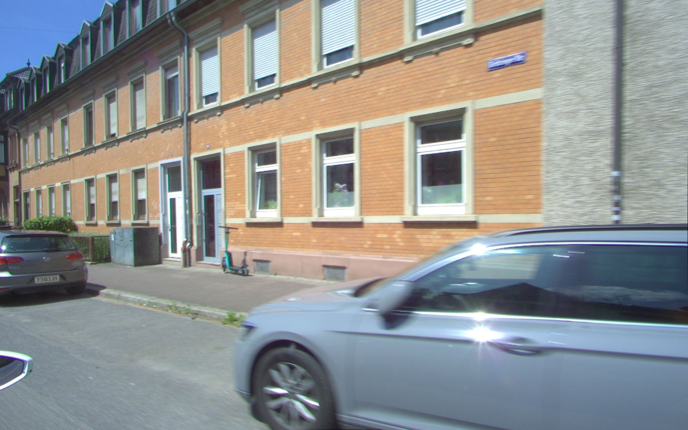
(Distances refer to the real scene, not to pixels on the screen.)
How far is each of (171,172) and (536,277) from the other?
12.7 meters

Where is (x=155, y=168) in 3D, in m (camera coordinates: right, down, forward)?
(-6.81, -1.85, 12.69)

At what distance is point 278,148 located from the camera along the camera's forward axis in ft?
29.6

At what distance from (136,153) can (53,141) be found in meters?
10.8

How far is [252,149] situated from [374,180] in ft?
13.0

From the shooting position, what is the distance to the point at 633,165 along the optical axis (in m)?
5.07

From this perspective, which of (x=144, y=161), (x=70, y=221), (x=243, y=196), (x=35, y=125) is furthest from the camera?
(x=35, y=125)

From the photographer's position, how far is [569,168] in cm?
550

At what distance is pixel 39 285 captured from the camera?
6.98m

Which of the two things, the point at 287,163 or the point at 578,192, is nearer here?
the point at 578,192

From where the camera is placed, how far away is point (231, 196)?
1020cm

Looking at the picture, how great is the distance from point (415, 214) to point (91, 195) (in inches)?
651

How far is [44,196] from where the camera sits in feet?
67.0

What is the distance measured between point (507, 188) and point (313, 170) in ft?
14.1

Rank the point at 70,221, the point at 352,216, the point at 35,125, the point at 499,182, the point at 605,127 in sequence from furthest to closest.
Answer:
the point at 35,125 > the point at 70,221 > the point at 352,216 > the point at 499,182 > the point at 605,127

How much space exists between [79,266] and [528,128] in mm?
9339

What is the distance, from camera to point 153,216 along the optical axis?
12.8 metres

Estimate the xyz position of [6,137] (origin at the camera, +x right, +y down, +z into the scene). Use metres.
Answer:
(-23.72, -5.71, 24.68)

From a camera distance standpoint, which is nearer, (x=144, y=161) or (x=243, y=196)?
(x=243, y=196)

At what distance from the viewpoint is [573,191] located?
5.48 meters

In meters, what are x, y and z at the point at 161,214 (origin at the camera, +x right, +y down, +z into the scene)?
(-6.47, -0.25, 12.43)

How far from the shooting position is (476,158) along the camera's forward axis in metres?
6.28

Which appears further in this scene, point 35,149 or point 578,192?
point 35,149
